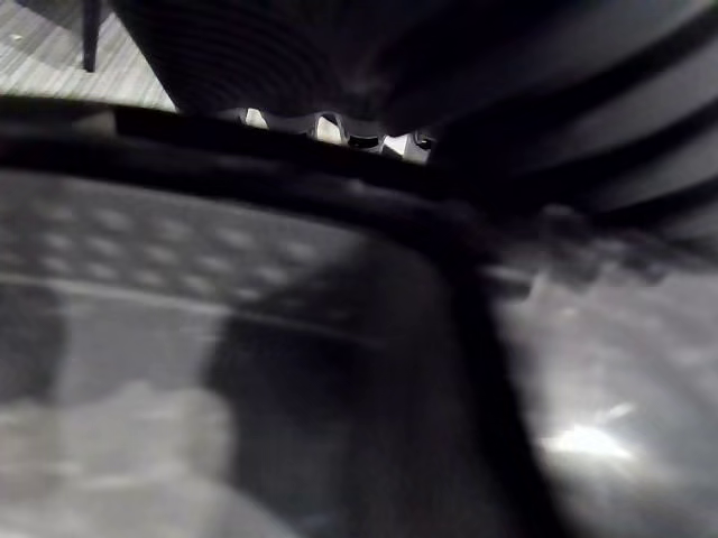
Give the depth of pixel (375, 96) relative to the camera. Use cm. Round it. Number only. 8
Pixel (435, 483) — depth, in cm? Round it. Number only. 7
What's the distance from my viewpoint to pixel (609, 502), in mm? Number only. 71
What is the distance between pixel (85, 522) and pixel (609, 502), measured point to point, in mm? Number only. 117
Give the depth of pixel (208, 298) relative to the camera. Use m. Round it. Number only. 0.06
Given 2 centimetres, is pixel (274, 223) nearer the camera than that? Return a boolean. False
